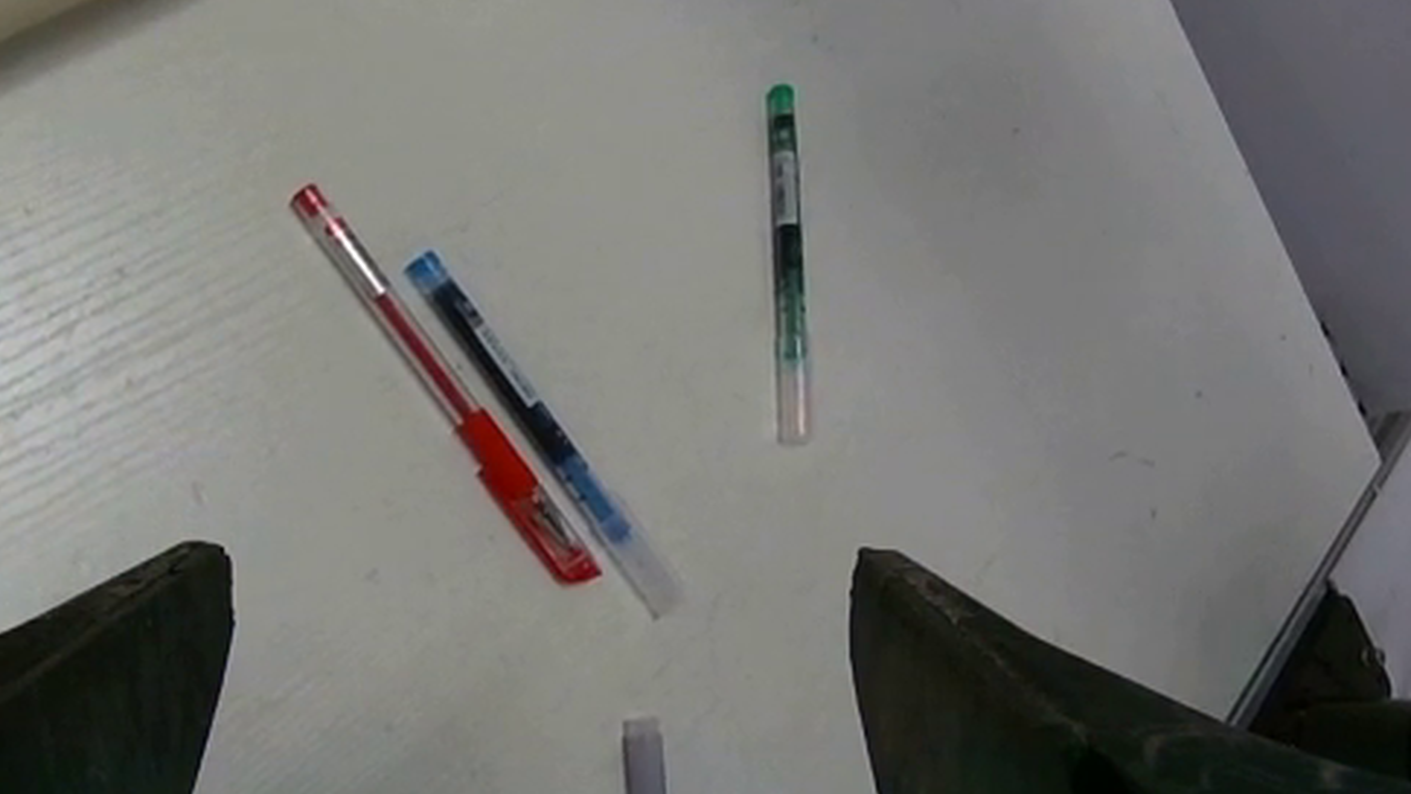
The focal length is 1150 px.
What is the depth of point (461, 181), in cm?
37.1
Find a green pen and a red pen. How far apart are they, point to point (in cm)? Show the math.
Green pen: at (781, 106), depth ≈ 44.8 cm
Red pen: at (510, 478), depth ≈ 35.6 cm
Offset in the image plane ≈ 17.5 cm
Depth offset = 44.8 − 35.6 = 9.2 cm
Straight-line distance = √(offset in the image plane² + depth offset²) = √(17.5² + 9.2²) = 19.8 cm
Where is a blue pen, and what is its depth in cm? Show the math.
Location: (606, 519)
Edges: (420, 258), (671, 607)
Apparent size = √((671 − 420)² + (607 − 258)²) = 430 px
Actual size ≈ 14.2 cm
Depth = focal length × actual size ÷ apparent size = 1150 × 14.2 ÷ 430 = 38.0 cm
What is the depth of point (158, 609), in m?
0.125
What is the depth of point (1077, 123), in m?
0.568
